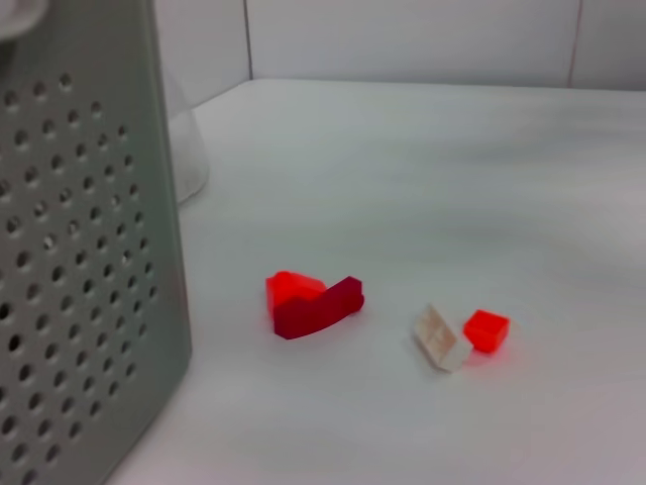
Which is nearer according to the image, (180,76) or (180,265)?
(180,265)

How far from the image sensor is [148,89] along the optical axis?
21.0 centimetres

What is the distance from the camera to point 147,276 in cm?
22.5

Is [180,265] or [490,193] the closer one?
[180,265]

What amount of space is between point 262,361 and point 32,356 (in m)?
0.126

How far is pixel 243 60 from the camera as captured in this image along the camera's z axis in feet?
2.571

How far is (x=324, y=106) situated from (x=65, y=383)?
1.729 feet

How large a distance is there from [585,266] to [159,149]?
0.248 meters

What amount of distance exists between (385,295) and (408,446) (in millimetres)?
107

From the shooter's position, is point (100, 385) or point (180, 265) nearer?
point (100, 385)

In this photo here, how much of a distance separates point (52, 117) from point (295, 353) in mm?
160

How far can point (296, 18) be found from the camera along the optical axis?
0.760 metres

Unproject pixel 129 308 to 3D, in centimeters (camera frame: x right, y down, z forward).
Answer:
(-6.5, 2.2, 21.6)

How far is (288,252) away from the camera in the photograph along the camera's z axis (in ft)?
1.248

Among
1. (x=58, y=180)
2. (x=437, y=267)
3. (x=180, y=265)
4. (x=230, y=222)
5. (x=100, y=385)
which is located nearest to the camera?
(x=58, y=180)

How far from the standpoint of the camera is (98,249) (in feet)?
0.643

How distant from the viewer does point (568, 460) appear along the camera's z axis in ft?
0.744

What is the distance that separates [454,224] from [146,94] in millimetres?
246

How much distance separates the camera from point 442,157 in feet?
1.691

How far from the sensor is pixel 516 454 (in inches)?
9.07

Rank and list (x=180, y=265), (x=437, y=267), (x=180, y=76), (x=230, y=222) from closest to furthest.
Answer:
1. (x=180, y=265)
2. (x=437, y=267)
3. (x=230, y=222)
4. (x=180, y=76)

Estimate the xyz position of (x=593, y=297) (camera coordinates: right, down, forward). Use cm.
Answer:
(14.3, 2.6, 32.0)

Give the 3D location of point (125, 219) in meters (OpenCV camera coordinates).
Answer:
(-0.064, -0.009, 0.207)
